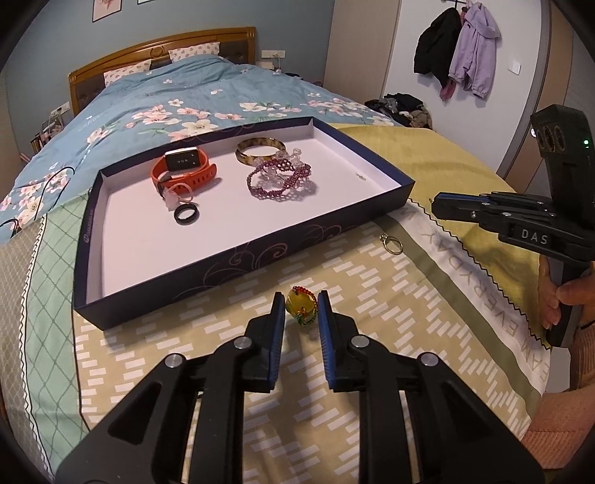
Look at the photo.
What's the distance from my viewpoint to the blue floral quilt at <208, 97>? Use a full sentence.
Measured from the camera, the blue floral quilt at <208, 97> is 76.5 centimeters away.

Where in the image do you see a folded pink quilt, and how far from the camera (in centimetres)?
I'd need a view that shows the folded pink quilt, and this one doesn't.

